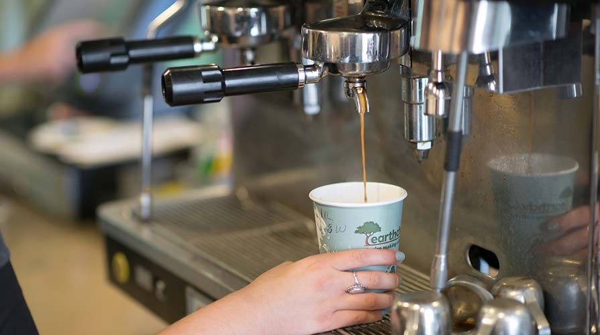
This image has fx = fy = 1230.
Input: Give me the depth of the espresso stream near (363, 152). (Unit: centimeters) Tell me briefly.
Output: 104.7 cm, roughly.
Input: How long is the espresso stream near (363, 152) from one end to the other in centimeters? Tell me briefly.
Output: Around 7.6 cm long.
Input: Kindly provide the distance between the steam wand near (448, 178) and the espresso stream near (363, 152). (Unit: centimeters) Tell me briefly.
Output: Somewhere around 16.1 cm.
